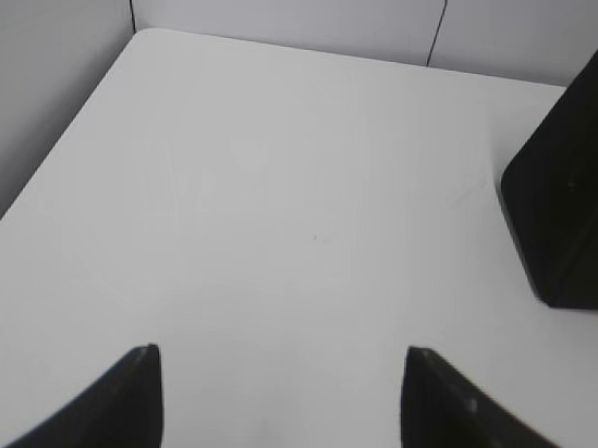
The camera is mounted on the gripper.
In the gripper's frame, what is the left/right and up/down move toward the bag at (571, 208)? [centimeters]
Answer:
22.8 cm to the right; 5.2 cm down
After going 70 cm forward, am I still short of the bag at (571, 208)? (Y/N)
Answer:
N
